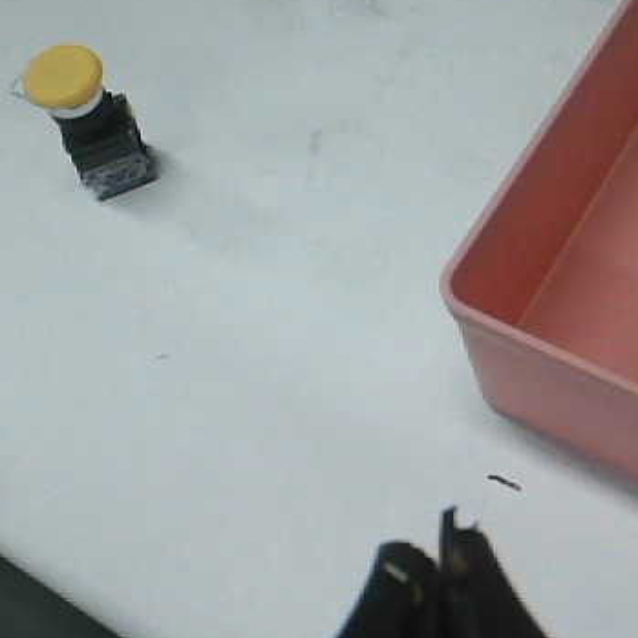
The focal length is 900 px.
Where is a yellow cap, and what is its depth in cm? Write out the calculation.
Pixel: (64, 79)
Edge pixels: (24, 77), (101, 77)
Span in pixels = 101 - 24 = 77 px
Physical span ~ 3.7 cm
Depth = focal length * physical span / span in pixels = 900 * 3.7 / 77 = 43.2 cm
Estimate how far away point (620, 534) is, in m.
0.380
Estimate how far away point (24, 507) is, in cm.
41.0
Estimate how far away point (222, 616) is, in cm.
38.0
